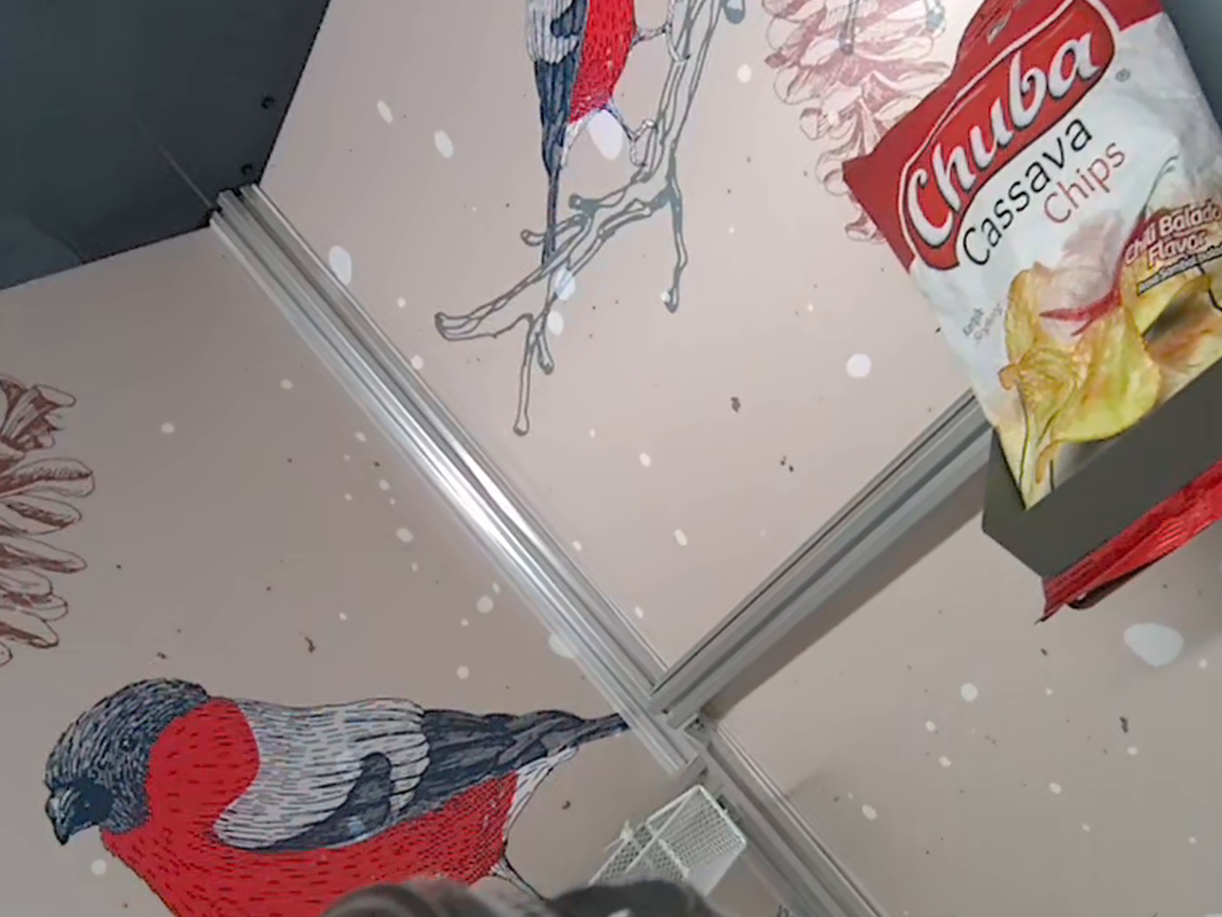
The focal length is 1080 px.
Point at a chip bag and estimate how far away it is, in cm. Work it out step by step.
Position in the image: (1057, 198)
Edge pixels: (910, 275), (1208, 109)
Span in the image = √((1208 - 910)² + (275 - 109)²) = 341 px
True span ≈ 15.8 cm
Distance = focal length × true span / span in the image = 1080 × 15.8 / 341 = 50.0 cm
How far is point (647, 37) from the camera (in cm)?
68.3
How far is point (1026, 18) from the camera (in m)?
0.51
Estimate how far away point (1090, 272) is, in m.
0.49
